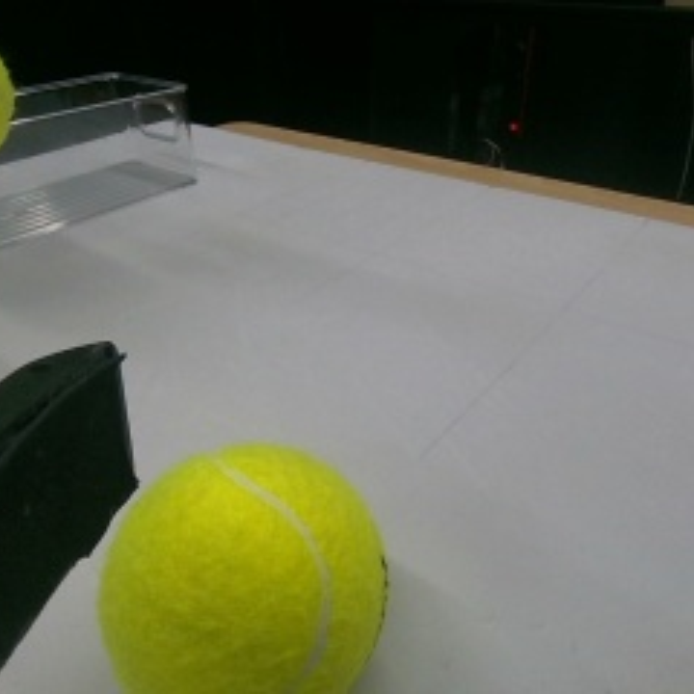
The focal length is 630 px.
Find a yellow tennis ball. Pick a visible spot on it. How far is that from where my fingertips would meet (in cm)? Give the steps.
Where the fingertips would meet: pixel (433, 383), depth ≈ 11.2 cm
Yellow tennis ball: pixel (247, 571), depth ≈ 12.0 cm
Forward = object depth - fingertip depth = 12.0 - 11.2 = 0.8 cm
Right of the fingertips ≈ -3.5 cm
Down from the fingertips ≈ 3.6 cm
Distance = sqrt(forward^2 + right^2 + down^2) = sqrt(0.8^2 + (-3.5)^2 + 3.6^2) = 5.1 cm
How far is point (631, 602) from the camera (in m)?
0.180
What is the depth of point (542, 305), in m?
0.326
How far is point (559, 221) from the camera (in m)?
0.420
